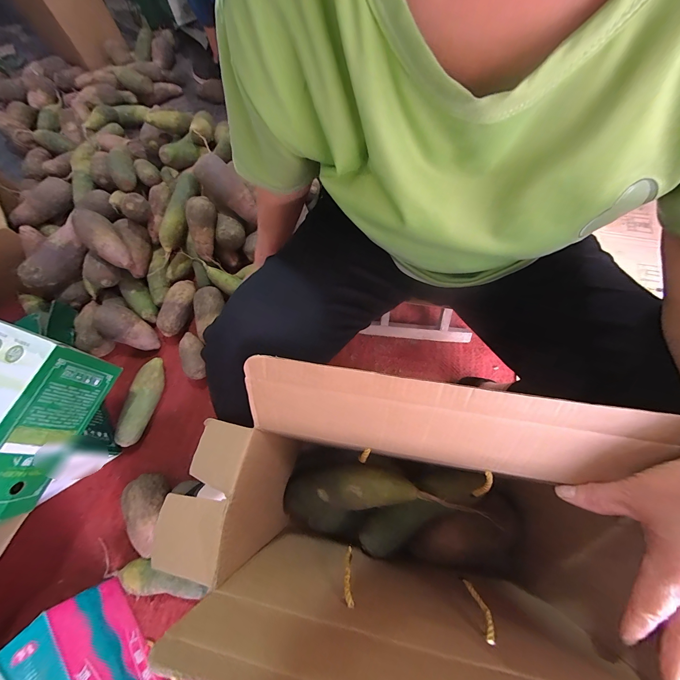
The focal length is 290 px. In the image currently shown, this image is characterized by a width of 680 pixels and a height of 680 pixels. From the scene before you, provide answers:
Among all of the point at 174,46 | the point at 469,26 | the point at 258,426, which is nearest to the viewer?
the point at 469,26

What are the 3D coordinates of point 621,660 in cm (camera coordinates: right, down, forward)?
(24.2, 27.6, 24.9)

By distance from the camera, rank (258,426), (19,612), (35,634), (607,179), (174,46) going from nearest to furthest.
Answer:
(607,179) → (258,426) → (35,634) → (19,612) → (174,46)

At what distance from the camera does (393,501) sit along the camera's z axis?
38.3 cm

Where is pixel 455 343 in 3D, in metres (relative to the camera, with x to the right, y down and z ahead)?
(0.281, 0.008, 0.700)

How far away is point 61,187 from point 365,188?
102.3 cm

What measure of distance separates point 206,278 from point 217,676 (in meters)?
0.753

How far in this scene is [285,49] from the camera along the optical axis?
0.637 ft

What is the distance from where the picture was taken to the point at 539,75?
0.470 feet

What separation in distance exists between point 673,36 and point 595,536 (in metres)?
0.384

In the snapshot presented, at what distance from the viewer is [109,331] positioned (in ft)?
2.207

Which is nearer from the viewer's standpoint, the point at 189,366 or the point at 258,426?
the point at 258,426

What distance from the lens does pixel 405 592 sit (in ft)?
1.008

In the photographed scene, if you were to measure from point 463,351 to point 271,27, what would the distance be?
2.131ft

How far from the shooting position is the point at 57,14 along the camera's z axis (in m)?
1.005

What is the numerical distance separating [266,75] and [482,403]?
0.289 meters

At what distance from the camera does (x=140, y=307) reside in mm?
723

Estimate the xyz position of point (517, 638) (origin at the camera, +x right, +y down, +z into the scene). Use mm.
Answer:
(180, 302, 292)

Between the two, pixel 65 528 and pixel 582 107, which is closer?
pixel 582 107

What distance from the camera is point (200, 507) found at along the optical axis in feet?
0.912

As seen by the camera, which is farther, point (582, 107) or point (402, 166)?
point (402, 166)

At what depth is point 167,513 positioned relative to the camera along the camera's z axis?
11.47 inches

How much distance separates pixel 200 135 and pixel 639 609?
3.392ft
